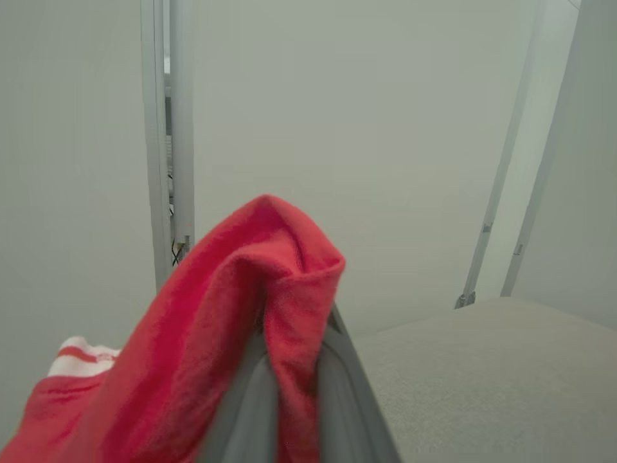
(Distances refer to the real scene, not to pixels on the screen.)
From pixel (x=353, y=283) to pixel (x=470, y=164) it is 44 cm.
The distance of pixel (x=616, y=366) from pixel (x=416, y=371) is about 30 cm.
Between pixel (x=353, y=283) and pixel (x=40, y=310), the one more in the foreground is pixel (x=40, y=310).
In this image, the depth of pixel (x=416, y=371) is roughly 39 cm.
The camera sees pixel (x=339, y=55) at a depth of 64 cm.
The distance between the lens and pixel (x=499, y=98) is 81 cm.
